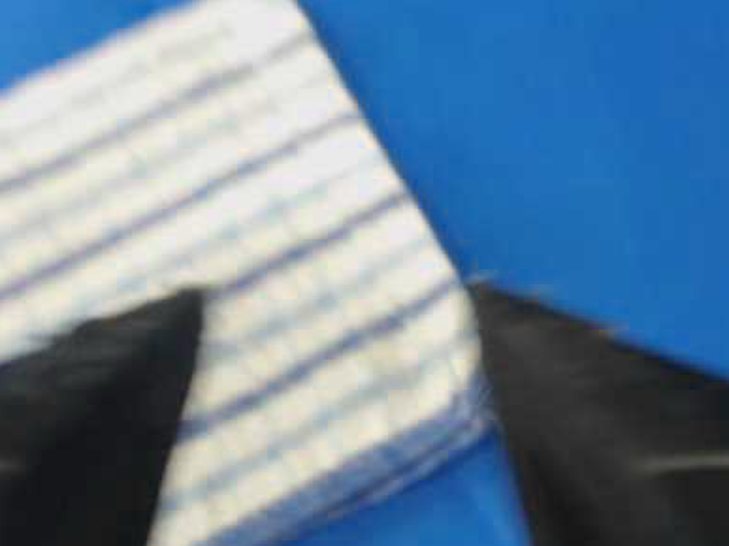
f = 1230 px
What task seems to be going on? The gripper seems to be reaching for a folded cloth, perhaps to pick it up or fold it.
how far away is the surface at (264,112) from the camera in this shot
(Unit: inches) I'd estimate 12.5 in.
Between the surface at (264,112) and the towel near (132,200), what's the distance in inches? Approximately 1.6 in.
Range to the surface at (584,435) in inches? The surface at (584,435) sits about 3.8 in away.
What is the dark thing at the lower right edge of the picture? A black gripper finger
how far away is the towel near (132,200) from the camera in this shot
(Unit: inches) I'd say 12.1 in.
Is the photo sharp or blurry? The photo is quite blurry, with little fine detail visible.
